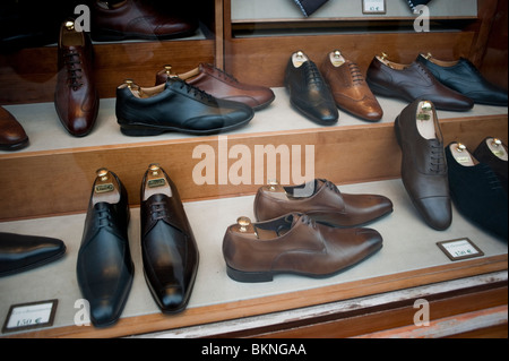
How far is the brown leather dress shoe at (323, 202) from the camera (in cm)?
86.8
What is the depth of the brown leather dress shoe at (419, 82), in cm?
109.7
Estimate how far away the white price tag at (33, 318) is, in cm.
64.4
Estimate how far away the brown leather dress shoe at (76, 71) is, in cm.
89.0
